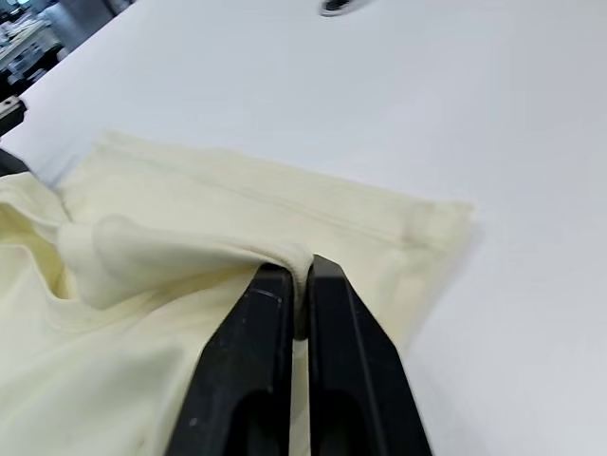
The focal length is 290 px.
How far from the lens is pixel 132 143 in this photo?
26.1 cm

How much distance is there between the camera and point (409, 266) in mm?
116

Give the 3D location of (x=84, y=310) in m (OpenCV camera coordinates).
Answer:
(-0.121, 0.037, 0.160)

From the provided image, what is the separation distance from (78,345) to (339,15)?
0.316 m

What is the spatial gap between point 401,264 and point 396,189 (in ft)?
0.129

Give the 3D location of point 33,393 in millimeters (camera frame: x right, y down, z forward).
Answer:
(-143, 79, 150)

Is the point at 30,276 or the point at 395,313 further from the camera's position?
the point at 30,276

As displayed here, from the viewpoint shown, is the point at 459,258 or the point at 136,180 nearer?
the point at 459,258

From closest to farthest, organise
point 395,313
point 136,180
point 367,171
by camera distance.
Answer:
point 395,313 → point 367,171 → point 136,180

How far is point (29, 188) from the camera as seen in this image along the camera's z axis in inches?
9.12

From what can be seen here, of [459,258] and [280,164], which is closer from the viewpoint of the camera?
[459,258]

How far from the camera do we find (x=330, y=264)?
0.090 metres

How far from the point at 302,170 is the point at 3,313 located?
0.215 m

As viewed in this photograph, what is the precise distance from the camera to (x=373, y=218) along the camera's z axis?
13.4 cm

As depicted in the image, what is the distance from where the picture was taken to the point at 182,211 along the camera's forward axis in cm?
19.0

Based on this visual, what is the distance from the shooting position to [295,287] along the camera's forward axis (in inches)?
3.14

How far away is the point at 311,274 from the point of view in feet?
0.270

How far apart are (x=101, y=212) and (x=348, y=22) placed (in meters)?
0.249

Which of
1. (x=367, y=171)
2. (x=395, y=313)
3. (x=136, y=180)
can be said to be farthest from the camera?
(x=136, y=180)

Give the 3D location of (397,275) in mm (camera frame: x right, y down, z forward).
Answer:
(38, 13, 116)

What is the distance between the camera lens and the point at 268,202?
0.166 meters

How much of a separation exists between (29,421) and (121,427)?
0.069 meters

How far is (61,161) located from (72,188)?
0.091 meters
